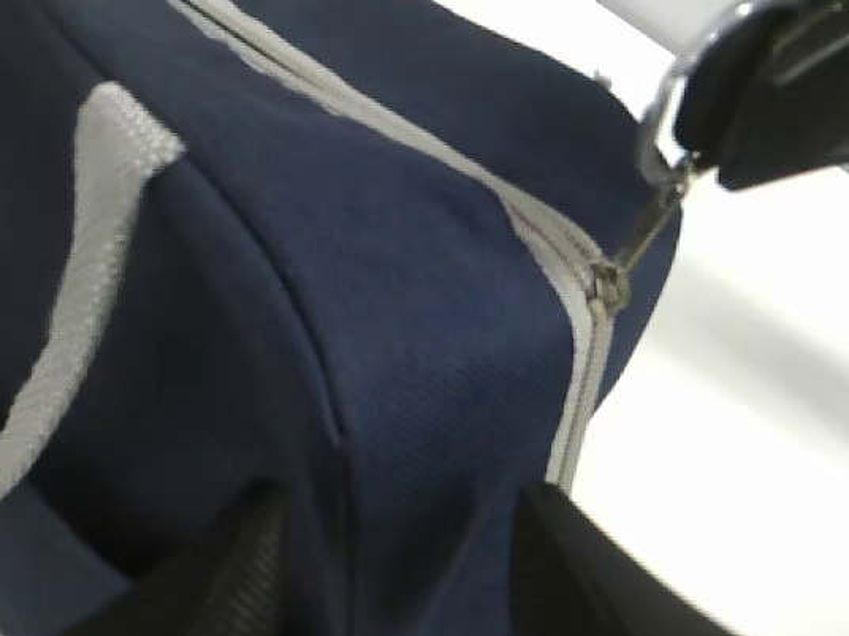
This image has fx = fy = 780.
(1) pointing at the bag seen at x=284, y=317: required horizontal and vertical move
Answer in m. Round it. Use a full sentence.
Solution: Relative to where the gripper currently aims, the bag seen at x=284, y=317 lies 0.02 m left and 0.04 m up.
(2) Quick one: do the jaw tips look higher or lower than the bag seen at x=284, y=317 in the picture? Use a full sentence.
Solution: The jaw tips are lower in the picture.
